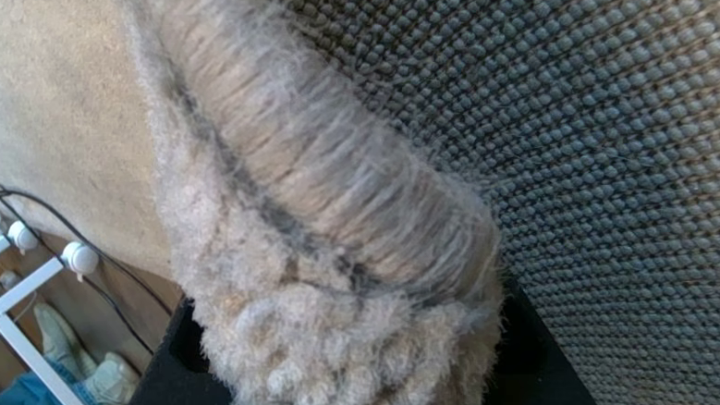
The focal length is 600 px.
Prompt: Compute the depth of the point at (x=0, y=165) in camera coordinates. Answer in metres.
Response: 0.821

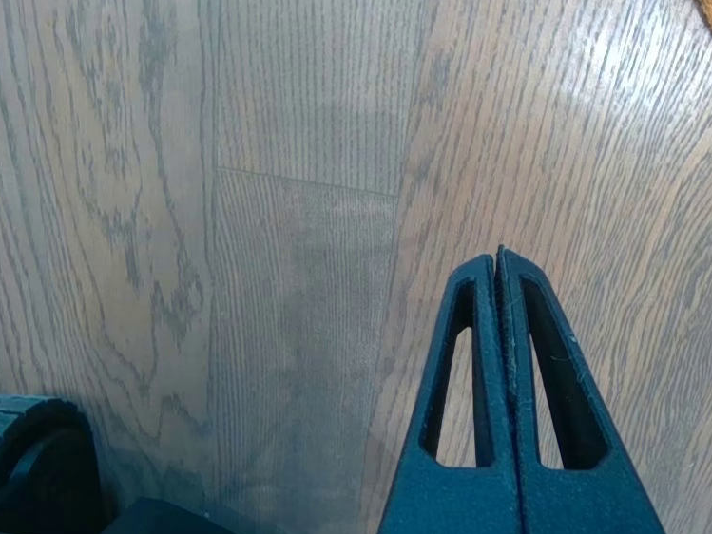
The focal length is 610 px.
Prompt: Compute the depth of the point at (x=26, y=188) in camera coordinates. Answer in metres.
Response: 0.460

